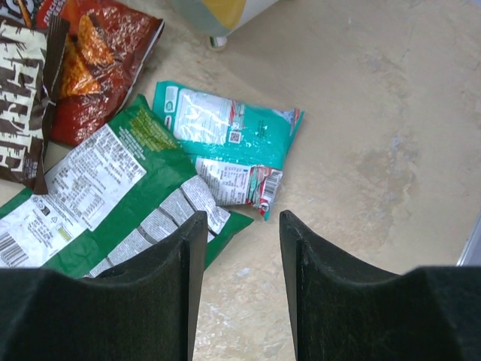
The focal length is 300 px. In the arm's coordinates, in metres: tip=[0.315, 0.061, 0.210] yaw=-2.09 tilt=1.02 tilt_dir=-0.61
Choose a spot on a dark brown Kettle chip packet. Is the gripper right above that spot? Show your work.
Dark brown Kettle chip packet: pixel (31, 53)
Where the gripper would land: (223, 217)
Offset right in the picture ~ -0.185 m
Offset up in the picture ~ 0.157 m
Picture right, in the arm's axes = (cos(yaw), sin(yaw)) = (cos(-2.09), sin(-2.09)) = (-0.496, -0.868)
Picture up, in the arm's axes = (-sin(yaw), cos(yaw)) = (0.868, -0.496)
Move = offset right * picture right + offset up * picture up = -0.185 * (-0.496, -0.868) + 0.157 * (0.868, -0.496) = (0.228, 0.083) m
New position = tip + move = (0.315, 0.061) + (0.228, 0.083) = (0.543, 0.144) m
Distance to move = sqrt(0.228**2 + 0.083**2) = 0.243 m
Lined up (within 0.02 m)? 0.243 >= 0.02, so no
